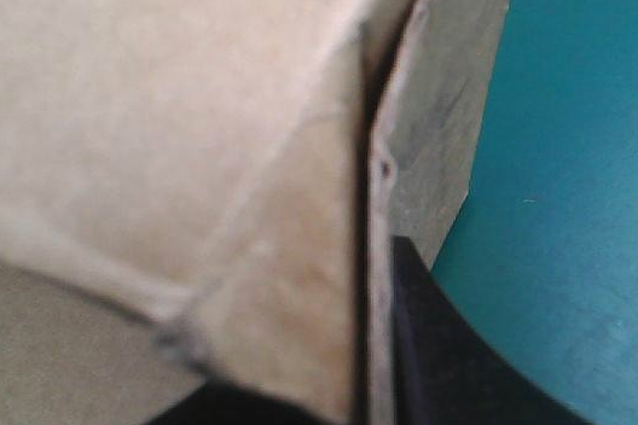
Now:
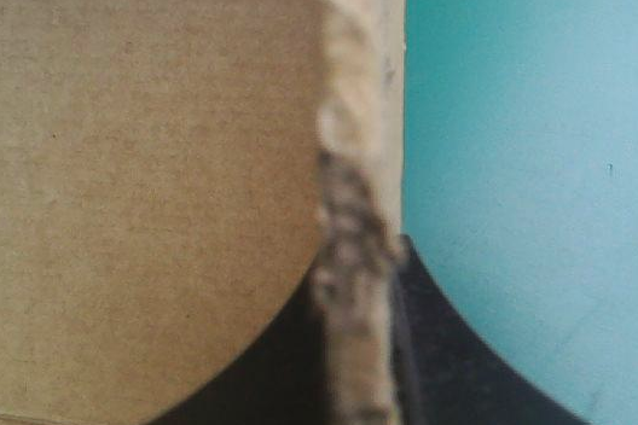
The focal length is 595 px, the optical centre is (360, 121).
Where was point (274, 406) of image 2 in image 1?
on the gripper
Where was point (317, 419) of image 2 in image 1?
on the gripper
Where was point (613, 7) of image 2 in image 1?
out of view
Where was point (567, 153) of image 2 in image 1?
out of view
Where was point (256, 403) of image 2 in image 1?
on the gripper
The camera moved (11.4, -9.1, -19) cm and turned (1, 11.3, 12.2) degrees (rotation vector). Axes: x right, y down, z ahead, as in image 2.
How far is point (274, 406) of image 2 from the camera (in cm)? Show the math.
Same point in image 1: it moves with the camera, so can't triangulate
Depth by eye: about 6.5 cm
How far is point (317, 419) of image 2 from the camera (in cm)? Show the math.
Same point in image 1: it moves with the camera, so can't triangulate
Depth by eye: about 6.4 cm
